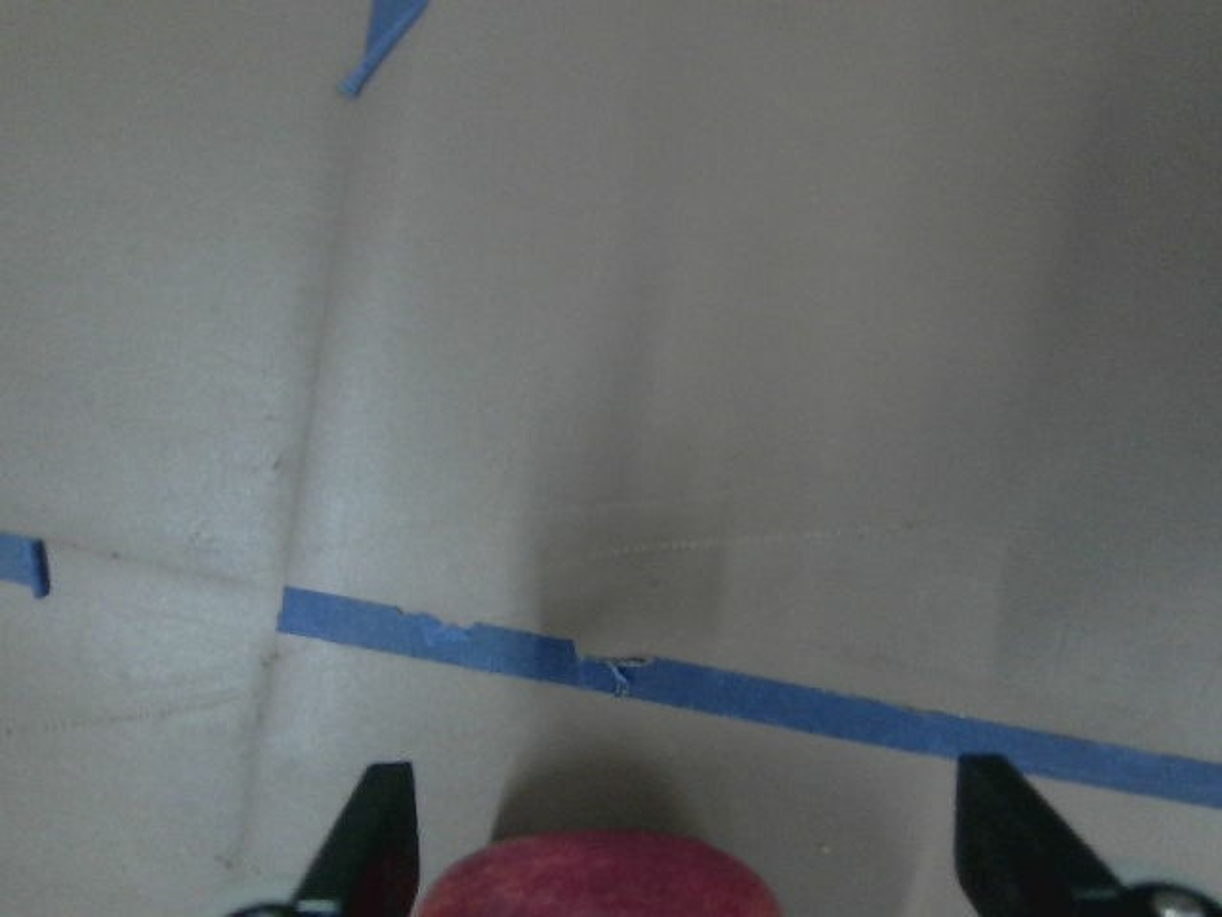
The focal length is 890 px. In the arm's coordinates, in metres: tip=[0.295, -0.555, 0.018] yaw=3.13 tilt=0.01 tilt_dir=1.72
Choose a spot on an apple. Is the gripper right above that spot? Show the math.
Apple: at (575, 874)
Going straight down, the gripper lands at: (672, 724)
Offset right in the picture ≈ -0.019 m
Offset up in the picture ≈ -0.017 m
Picture right, in the arm's axes = (cos(yaw), sin(yaw)) = (cos(3.13), sin(3.13)) = (-1.000, 0.012)
Picture up, in the arm's axes = (-sin(yaw), cos(yaw)) = (-0.012, -1.000)
Move = offset right * picture right + offset up * picture up = -0.019 * (-1.000, 0.012) + (-0.017) * (-0.012, -1.000) = (0.019, 0.017) m
Goal = tip + move = (0.295, -0.555) + (0.019, 0.017) = (0.314, -0.538) m
Length of the move = sqrt(0.019^2 + 0.017^2) = 0.025 m
Lined up (within 0.02 m)? 0.025 >= 0.02, so no
